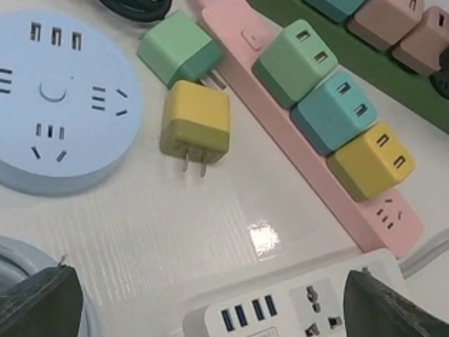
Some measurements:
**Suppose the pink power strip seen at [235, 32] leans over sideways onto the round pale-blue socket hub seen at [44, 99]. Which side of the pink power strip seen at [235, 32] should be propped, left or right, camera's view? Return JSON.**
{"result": "left"}

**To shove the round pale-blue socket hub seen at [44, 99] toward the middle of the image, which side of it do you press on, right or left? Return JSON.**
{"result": "left"}

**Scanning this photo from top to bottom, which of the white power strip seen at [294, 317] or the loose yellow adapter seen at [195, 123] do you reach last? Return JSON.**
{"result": "the white power strip"}

